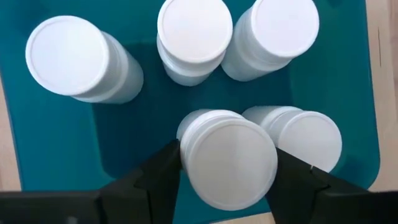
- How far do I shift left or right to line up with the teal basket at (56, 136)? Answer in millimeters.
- left by 94mm
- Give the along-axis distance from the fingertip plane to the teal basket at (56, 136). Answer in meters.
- 0.007m
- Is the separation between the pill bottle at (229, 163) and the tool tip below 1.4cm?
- no
